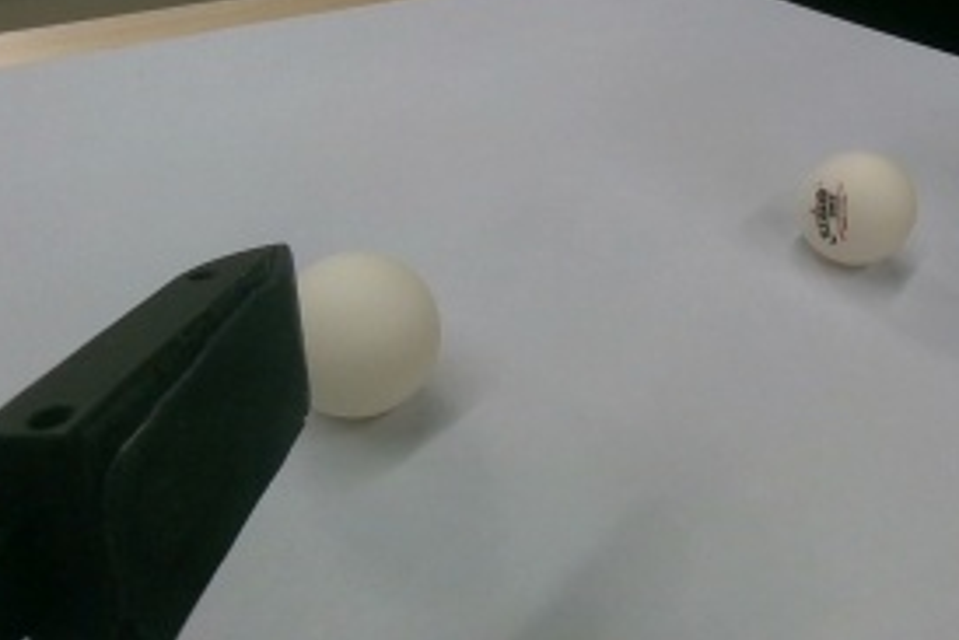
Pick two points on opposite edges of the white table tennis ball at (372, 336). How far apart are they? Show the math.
Actual span ≈ 3.8 cm
Endpoints: (361, 252), (383, 411)
Span in the image = √((383 − 361)² + (411 − 252)²) = 161 px
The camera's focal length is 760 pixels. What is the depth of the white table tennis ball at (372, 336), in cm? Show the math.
Depth = focal length × actual span / span in the image = 760 × 3.8 / 161 = 17.9 cm
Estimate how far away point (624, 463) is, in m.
0.188
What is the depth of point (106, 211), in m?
0.248
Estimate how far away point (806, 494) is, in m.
0.186
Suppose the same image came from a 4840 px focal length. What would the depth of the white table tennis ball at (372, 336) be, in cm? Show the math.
Depth = focal length × actual span / span in the image = 4840 × 3.8 / 161 = 114.2 cm
